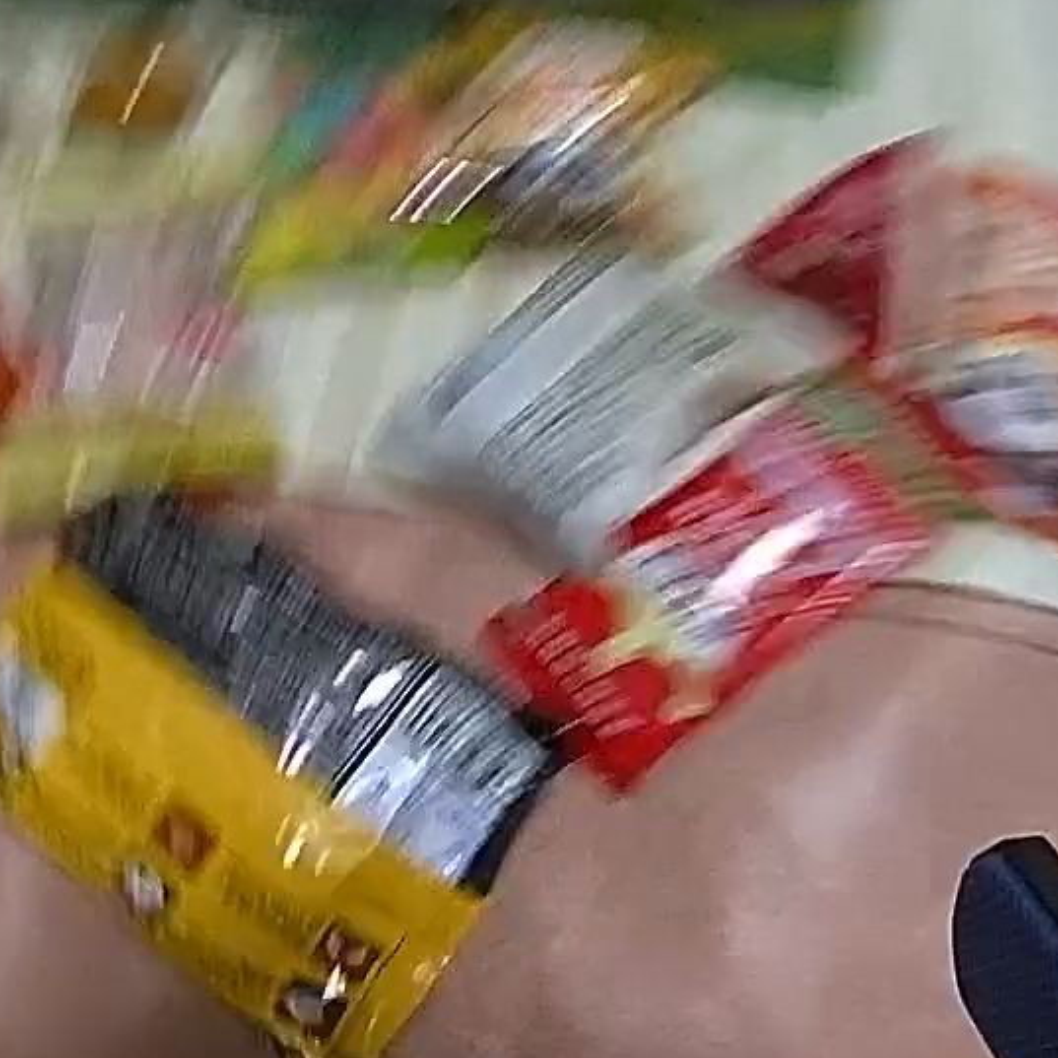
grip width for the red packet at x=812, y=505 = 5.5 cm.
